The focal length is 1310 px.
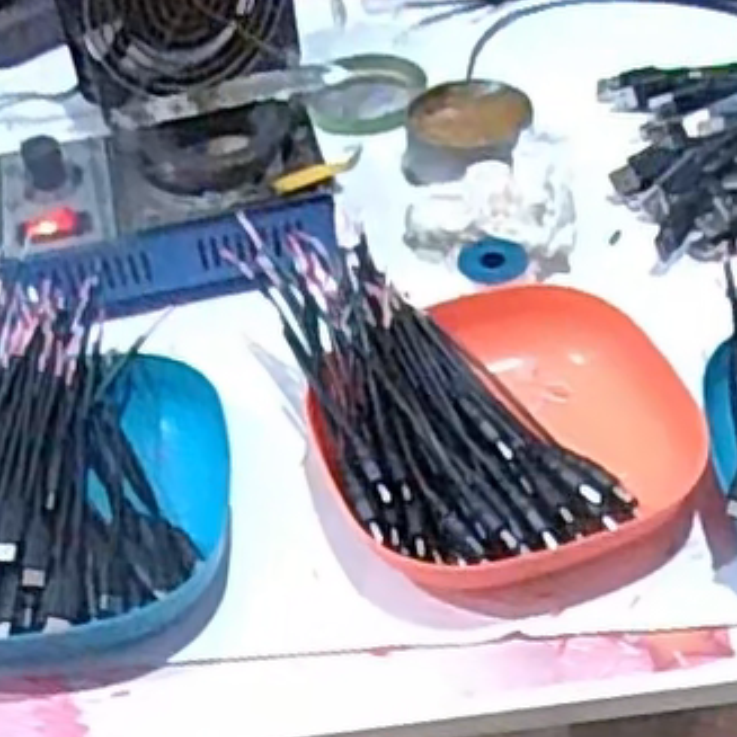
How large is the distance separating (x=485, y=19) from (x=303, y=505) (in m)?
0.384

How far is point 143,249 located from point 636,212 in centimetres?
22.8

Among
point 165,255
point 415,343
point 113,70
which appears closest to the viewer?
point 415,343

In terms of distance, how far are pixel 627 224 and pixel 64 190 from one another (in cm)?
25.9

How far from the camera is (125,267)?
0.570 metres

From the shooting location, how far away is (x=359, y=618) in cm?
46.6

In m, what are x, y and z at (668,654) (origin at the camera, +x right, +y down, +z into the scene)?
(0.103, 0.098, 0.440)

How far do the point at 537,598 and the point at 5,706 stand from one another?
189mm

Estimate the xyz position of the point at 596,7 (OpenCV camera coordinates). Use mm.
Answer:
(130, -205, 767)

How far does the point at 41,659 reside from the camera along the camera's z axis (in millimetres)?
448

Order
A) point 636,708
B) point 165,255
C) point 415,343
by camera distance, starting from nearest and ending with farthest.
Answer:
point 636,708 < point 415,343 < point 165,255

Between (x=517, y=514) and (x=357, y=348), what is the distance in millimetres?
98

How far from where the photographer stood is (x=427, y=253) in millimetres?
619

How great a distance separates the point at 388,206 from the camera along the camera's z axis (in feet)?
2.147

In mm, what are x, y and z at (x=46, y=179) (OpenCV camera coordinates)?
(-147, -85, 613)

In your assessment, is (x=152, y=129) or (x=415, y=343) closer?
(x=415, y=343)

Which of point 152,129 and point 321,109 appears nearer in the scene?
point 152,129

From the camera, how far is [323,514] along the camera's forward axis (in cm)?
50.3

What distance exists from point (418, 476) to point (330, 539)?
49mm

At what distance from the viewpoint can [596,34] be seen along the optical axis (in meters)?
0.744

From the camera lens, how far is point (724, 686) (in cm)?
43.4

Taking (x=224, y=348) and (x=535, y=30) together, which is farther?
(x=535, y=30)

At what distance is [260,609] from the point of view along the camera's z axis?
1.556ft
